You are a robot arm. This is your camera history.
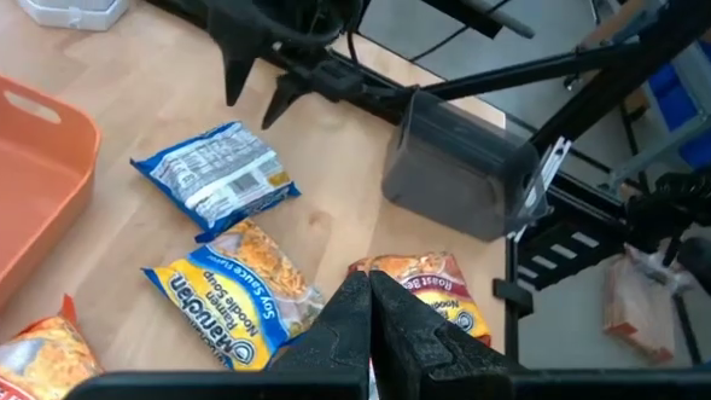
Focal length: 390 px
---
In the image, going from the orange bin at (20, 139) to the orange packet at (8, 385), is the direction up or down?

Down

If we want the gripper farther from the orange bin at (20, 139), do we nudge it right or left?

Right

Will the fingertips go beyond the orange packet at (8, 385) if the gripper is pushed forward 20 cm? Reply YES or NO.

YES

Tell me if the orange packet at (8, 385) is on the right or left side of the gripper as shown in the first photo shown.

Left

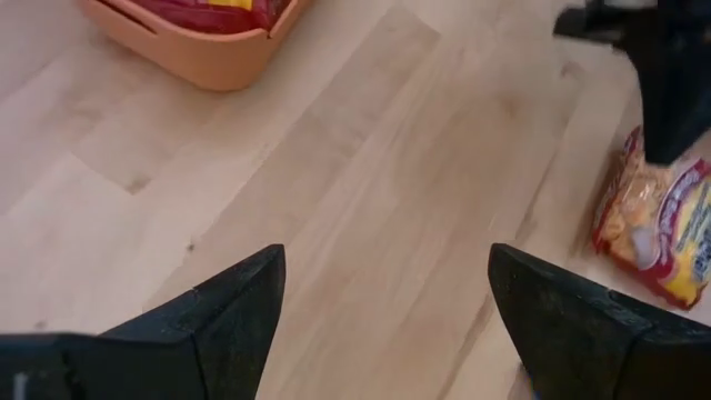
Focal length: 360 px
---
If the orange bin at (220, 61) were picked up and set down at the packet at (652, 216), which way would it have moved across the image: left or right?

Right

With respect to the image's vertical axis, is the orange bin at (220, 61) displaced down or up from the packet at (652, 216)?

Up

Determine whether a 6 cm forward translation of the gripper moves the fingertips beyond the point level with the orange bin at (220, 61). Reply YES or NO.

NO

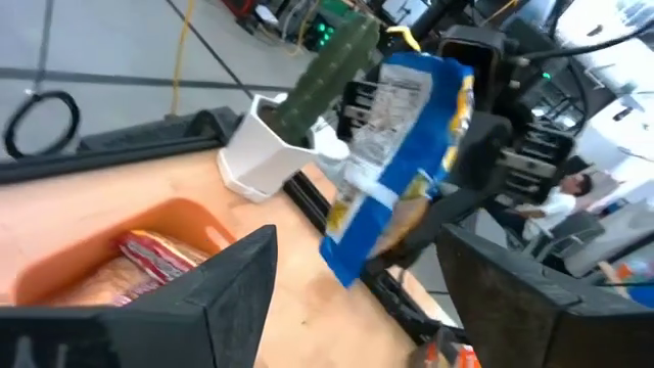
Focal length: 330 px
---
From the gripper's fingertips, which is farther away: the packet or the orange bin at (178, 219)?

The orange bin

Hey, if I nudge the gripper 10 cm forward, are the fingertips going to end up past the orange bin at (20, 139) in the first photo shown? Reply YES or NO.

NO

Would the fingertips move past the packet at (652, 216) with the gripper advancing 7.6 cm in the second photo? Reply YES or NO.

NO

